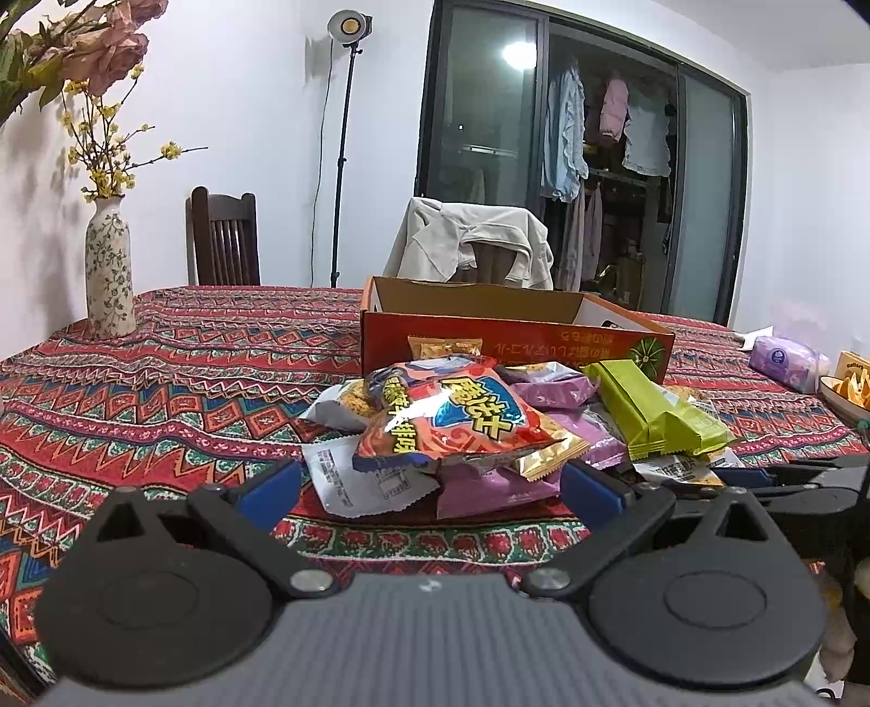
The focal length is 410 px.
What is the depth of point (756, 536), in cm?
6.5
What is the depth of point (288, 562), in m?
0.063
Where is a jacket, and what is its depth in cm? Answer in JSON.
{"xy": [466, 239], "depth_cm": 131.4}
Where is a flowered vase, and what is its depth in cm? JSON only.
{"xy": [110, 267], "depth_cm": 39.5}
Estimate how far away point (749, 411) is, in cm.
36.2
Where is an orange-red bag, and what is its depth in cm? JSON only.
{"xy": [463, 419], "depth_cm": 20.5}
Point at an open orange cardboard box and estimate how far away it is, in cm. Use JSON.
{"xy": [516, 331], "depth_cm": 35.5}
